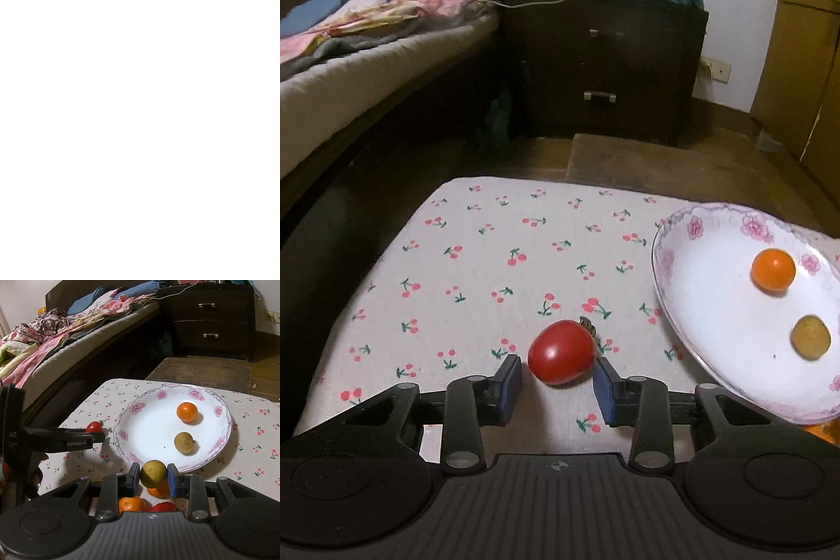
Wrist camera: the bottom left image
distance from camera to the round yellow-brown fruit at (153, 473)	13cm
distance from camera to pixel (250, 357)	76cm
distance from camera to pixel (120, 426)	27cm
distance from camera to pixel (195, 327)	81cm
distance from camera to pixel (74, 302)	109cm
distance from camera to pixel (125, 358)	64cm
